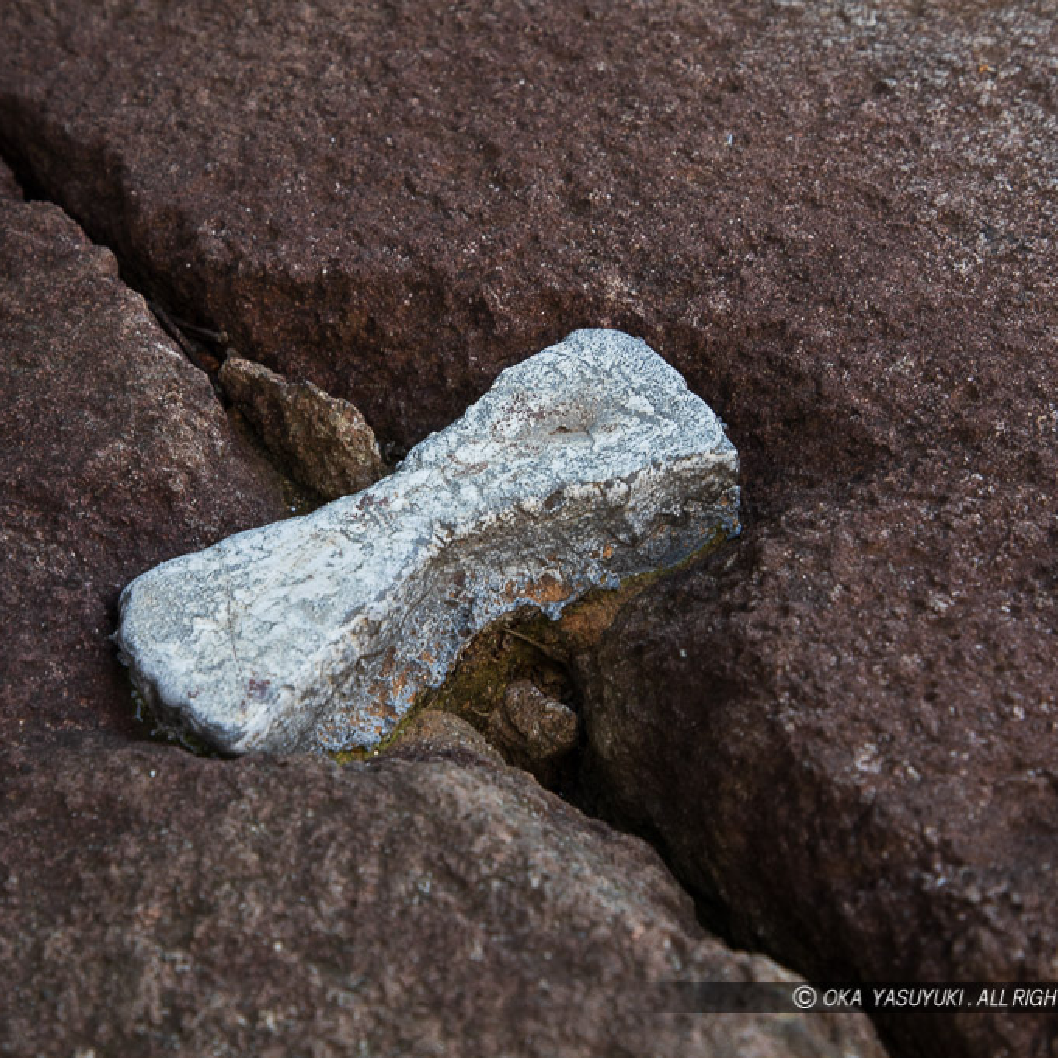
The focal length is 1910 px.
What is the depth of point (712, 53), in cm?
66.1
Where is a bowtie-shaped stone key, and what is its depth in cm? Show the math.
Pixel: (431, 555)
Endpoints: (145, 704), (713, 412)
Apparent size = √((713 - 145)² + (704 - 412)²) = 639 px
True size ≈ 18.0 cm
Depth = focal length × true size / apparent size = 1910 × 18.0 / 639 = 53.8 cm
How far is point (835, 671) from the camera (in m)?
0.490
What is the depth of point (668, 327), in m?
0.589
